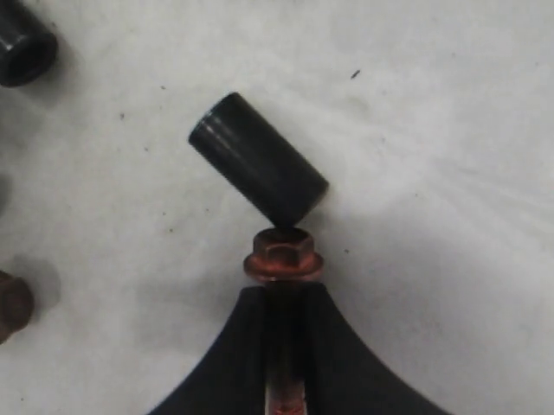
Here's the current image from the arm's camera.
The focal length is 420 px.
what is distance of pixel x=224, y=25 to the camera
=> 4.5 inches.
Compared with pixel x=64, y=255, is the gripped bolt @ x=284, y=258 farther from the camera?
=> No.
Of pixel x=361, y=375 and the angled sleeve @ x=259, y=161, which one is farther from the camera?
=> The angled sleeve @ x=259, y=161.
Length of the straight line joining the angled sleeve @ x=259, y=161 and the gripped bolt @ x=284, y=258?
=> 1.0 inches.
